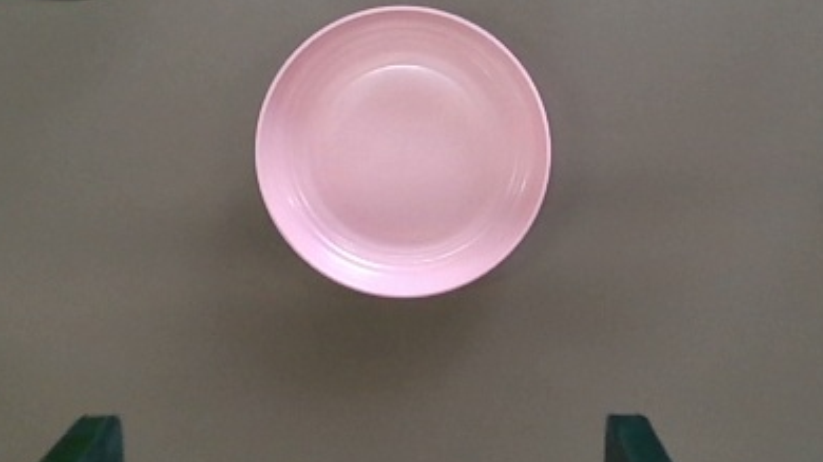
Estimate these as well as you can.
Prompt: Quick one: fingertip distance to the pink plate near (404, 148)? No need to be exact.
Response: 0.41 meters

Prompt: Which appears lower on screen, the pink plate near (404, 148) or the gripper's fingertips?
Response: the gripper's fingertips

